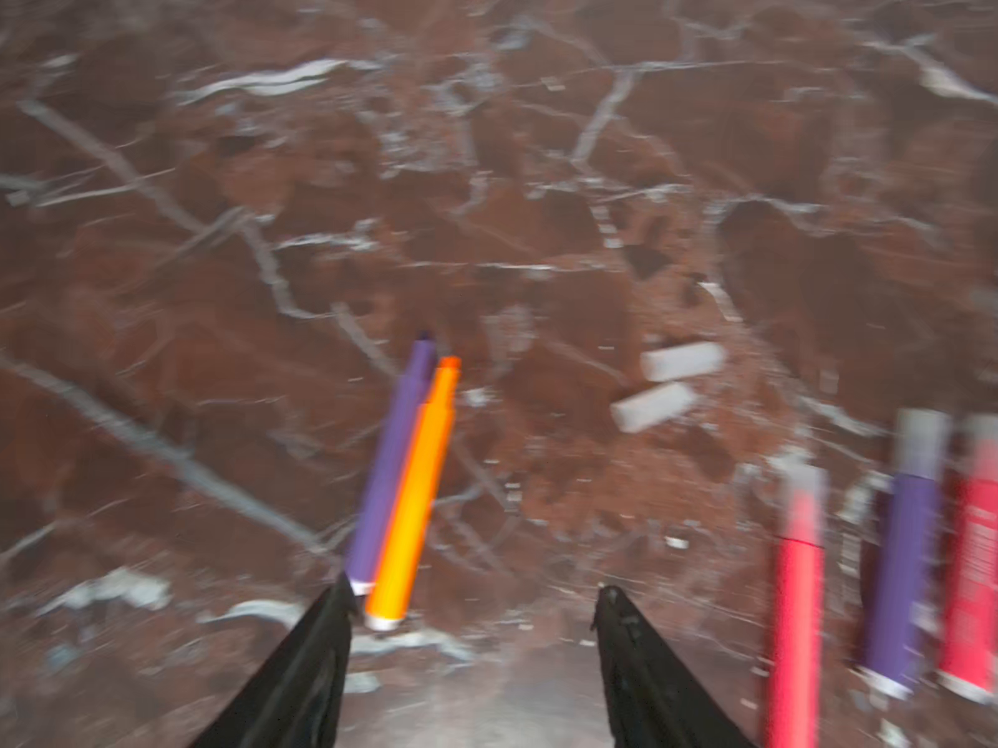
(1) Seen from in front of a backlit sign showing this photo, does the pink-red pen at 801,554 appear to the left or right of the orange pen at 426,455? Format: JSON
Solution: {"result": "right"}
(2) Would turning the camera right swing it away from or toward the pink-red pen at 801,554? Format: JSON
Solution: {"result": "toward"}
(3) To grab the orange pen at 426,455 from the side while staying clear of the translucent pen cap at 921,429, approach from its right or left side, camera's view? Format: JSON
Solution: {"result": "left"}
(4) Suppose an object were set at the exact midpoint of the translucent pen cap at 921,429 and the purple pen at 381,492. Would it show up right of the translucent pen cap at 921,429 in the image? Format: JSON
Solution: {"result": "no"}
